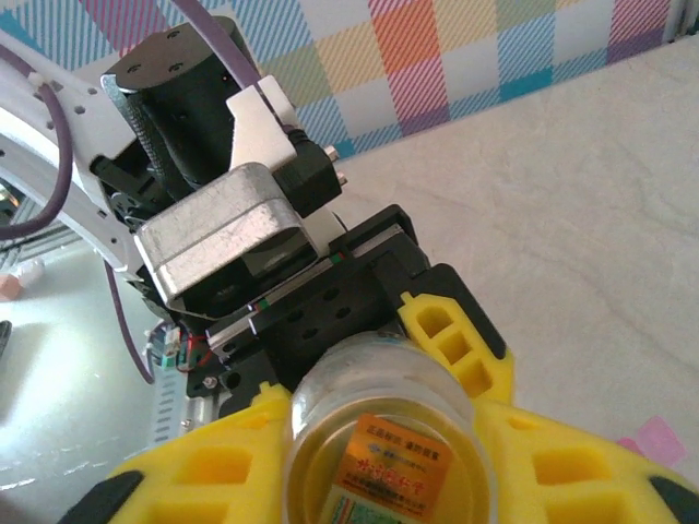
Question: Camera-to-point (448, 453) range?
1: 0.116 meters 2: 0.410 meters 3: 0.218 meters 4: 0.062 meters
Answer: 4

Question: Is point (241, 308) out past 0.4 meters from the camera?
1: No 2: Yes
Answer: 1

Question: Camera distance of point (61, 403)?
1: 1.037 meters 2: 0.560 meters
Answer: 2

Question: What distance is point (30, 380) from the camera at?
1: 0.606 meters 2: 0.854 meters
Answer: 1

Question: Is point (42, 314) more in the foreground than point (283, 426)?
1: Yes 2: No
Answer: 2

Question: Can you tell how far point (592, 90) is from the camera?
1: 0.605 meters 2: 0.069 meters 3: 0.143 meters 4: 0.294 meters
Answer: 1

